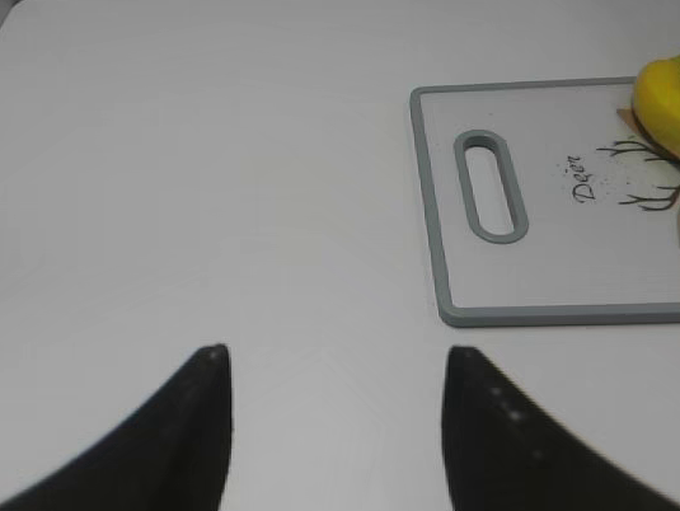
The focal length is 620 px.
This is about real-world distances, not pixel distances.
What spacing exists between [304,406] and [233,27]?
401 millimetres

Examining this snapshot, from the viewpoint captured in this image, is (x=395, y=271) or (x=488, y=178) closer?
(x=395, y=271)

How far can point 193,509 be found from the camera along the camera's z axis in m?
0.095

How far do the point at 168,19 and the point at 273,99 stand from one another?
17.5 cm

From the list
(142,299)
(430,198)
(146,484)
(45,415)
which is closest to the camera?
(146,484)

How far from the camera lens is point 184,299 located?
411 mm

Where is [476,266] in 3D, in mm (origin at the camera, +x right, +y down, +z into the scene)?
(89, 7, 413)

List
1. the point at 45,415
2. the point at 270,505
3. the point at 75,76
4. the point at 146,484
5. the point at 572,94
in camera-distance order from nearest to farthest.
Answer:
the point at 146,484 → the point at 270,505 → the point at 45,415 → the point at 572,94 → the point at 75,76

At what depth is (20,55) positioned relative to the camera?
588mm

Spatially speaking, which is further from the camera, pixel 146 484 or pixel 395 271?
pixel 395 271

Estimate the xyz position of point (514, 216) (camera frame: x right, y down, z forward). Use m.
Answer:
(0.122, -0.027, 0.440)

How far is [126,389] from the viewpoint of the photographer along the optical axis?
0.374m

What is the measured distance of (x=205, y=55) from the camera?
0.576 meters

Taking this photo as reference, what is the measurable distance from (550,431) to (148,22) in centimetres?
62.5

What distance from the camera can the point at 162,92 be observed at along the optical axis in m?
0.545

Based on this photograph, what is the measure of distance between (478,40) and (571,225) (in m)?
0.229

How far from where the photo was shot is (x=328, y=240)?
0.436 metres

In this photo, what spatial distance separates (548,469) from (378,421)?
286 millimetres

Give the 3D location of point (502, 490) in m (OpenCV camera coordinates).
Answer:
(0.022, 0.031, 0.087)

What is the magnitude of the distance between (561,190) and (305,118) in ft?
0.685

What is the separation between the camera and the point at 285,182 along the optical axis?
1.551 feet

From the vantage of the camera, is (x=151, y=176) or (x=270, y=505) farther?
(x=151, y=176)

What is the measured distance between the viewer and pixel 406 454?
1.134ft
